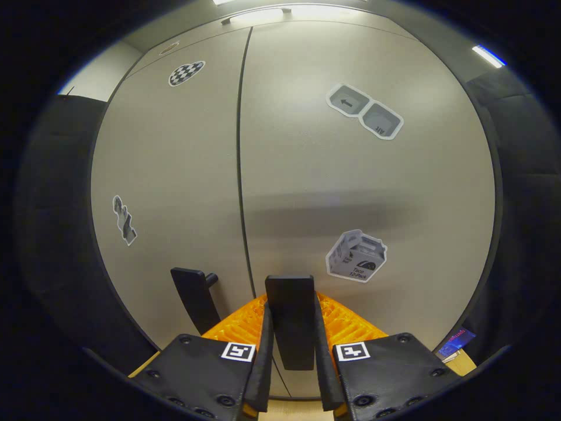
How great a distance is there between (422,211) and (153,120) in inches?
10.82

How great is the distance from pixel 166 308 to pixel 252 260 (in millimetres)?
146

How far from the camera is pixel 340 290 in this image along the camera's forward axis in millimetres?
131

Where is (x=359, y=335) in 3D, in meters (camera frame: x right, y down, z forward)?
(0.037, 0.070, 0.067)

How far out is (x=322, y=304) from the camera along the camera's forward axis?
110 mm

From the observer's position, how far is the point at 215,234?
0.14 m

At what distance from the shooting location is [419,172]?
0.11m

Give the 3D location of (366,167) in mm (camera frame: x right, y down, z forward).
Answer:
(60, -35, 120)

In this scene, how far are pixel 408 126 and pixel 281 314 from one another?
0.18 m

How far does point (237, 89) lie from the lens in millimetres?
130

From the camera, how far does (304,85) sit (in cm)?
12.1

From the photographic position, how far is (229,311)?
0.15 m

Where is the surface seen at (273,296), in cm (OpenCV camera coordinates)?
(-0.5, 6.0, 10.6)

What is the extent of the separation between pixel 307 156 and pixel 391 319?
0.18 m

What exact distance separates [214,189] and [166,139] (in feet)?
0.28

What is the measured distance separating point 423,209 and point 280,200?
0.362 ft

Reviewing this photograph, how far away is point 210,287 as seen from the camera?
0.491 ft

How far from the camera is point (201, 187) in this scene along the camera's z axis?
142 millimetres

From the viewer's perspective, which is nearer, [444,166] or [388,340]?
[388,340]

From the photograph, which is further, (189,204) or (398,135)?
(189,204)

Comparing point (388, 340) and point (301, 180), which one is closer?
point (388, 340)
